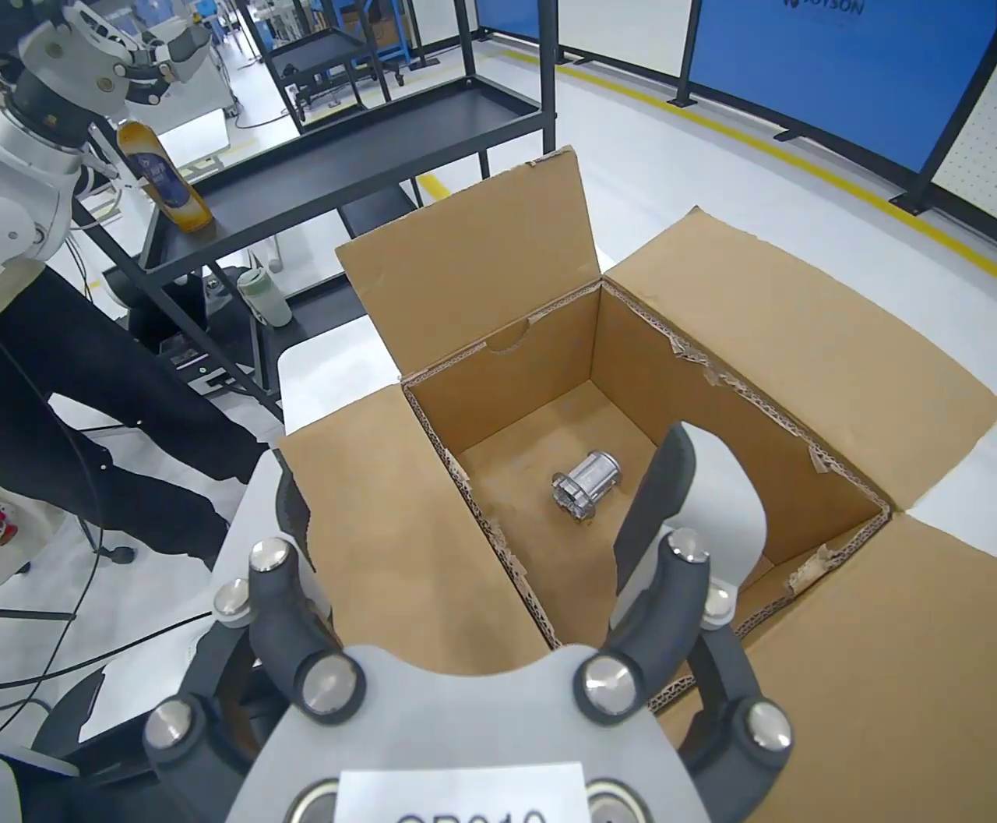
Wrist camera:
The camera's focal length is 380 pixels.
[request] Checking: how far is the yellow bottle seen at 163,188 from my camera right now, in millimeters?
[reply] 600 mm
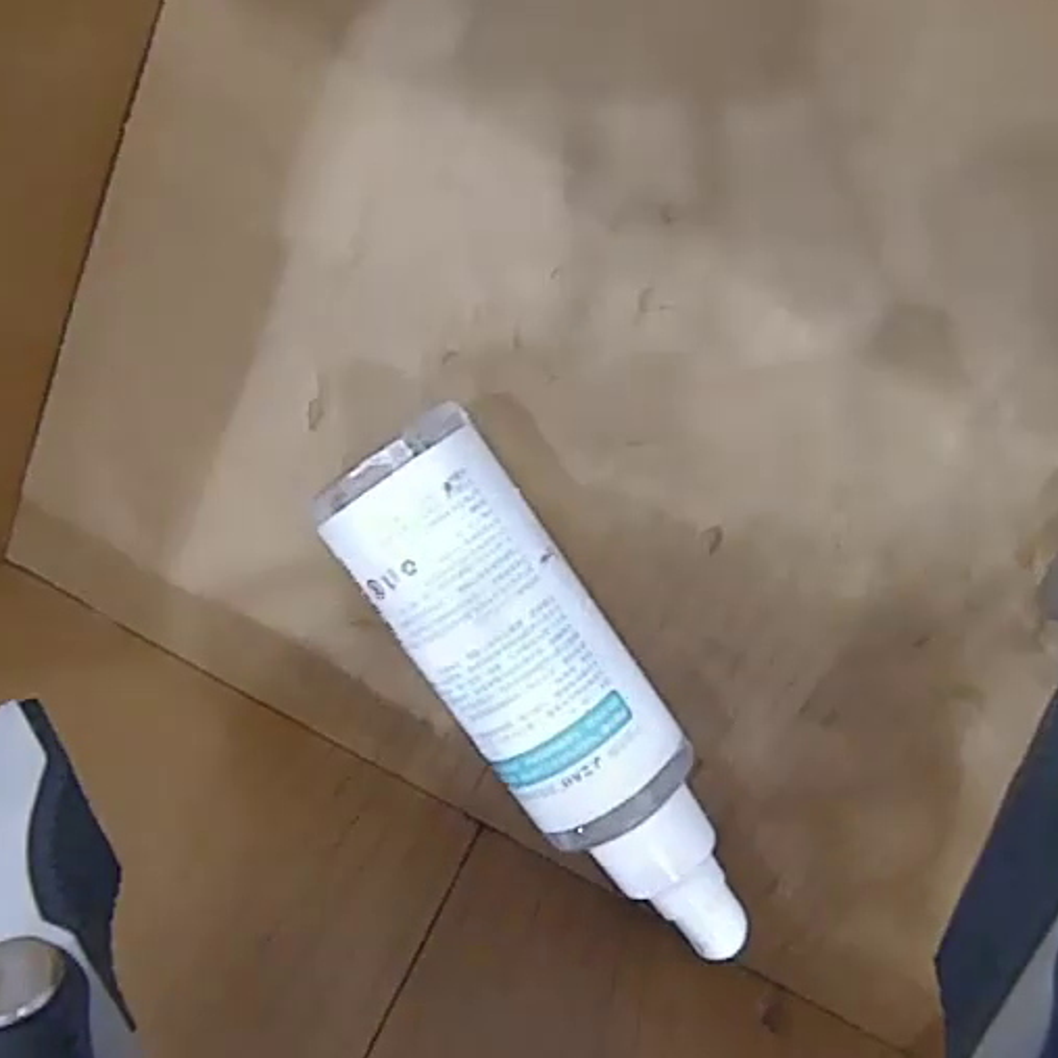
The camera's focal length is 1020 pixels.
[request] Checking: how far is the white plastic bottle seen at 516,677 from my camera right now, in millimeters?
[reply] 208 mm
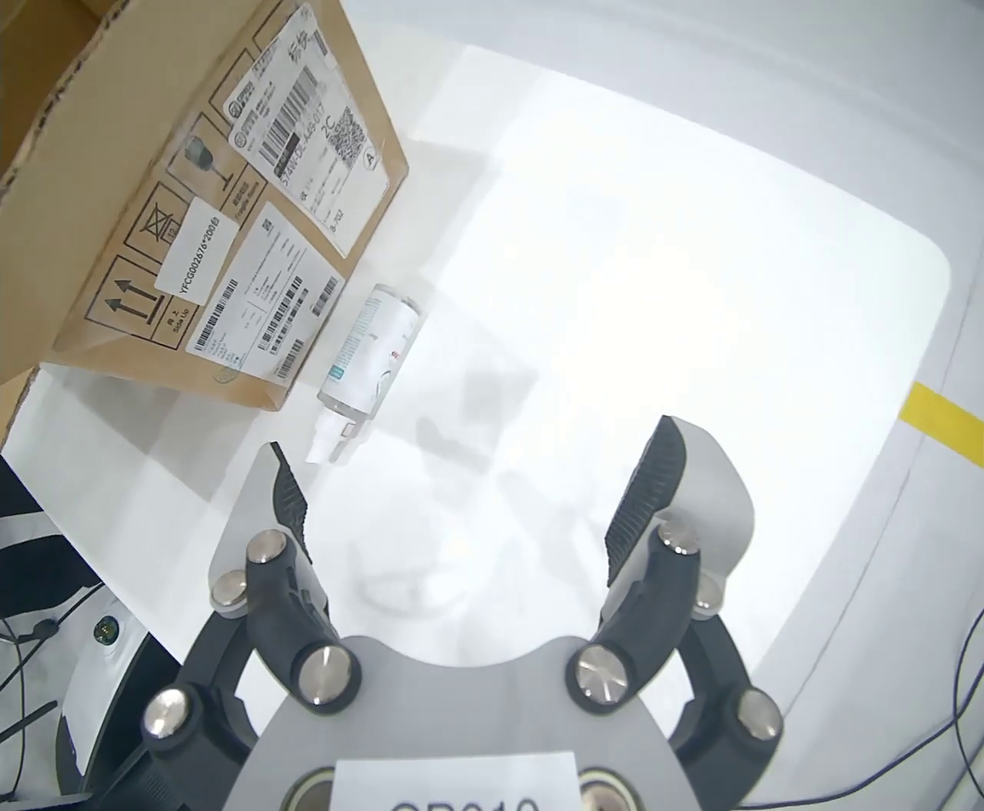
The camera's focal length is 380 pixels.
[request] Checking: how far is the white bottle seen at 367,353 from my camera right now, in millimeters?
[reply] 267 mm
